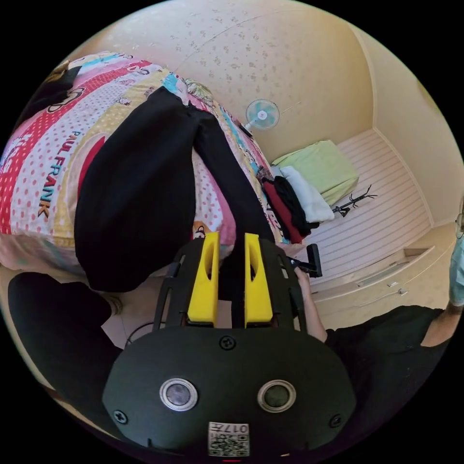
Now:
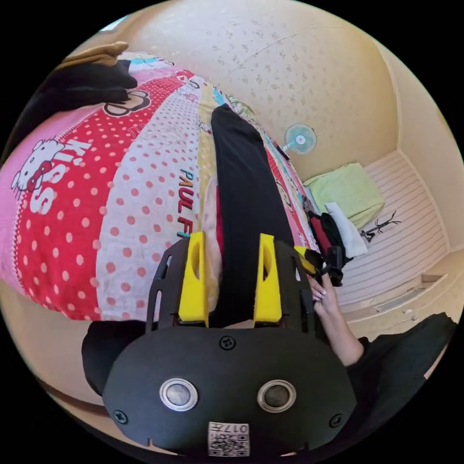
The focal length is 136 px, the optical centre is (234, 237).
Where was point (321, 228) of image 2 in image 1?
[275, 192]
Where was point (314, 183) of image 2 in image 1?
[284, 161]
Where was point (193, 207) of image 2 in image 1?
[69, 151]
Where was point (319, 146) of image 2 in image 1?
[286, 123]
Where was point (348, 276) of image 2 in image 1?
[325, 254]
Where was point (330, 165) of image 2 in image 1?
[300, 143]
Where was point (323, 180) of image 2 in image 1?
[292, 158]
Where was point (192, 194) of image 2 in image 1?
[73, 144]
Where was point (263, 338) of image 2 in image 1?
on the gripper
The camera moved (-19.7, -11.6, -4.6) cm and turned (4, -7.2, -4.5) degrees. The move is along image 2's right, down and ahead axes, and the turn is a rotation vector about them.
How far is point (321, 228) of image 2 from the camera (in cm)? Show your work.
Match in image 1: (275, 192)
Lens distortion: too large to triangulate
Depth by eye ~ 71.7 cm
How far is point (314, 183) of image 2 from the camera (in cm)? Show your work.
Match in image 1: (284, 161)
Lens distortion: too large to triangulate
Depth by eye ~ 193.4 cm
